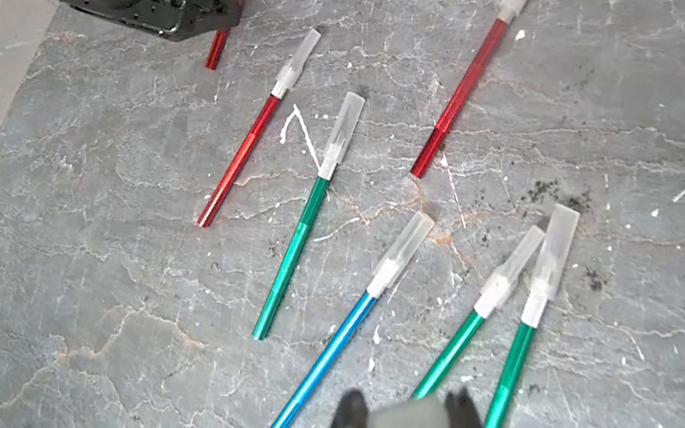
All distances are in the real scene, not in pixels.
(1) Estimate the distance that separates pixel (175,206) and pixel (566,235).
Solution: 27.1 centimeters
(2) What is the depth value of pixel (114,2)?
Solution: 30.8 centimeters
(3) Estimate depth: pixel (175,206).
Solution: 41.0 centimeters
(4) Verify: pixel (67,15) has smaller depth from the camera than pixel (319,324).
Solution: no
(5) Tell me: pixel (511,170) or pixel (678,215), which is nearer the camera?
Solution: pixel (678,215)
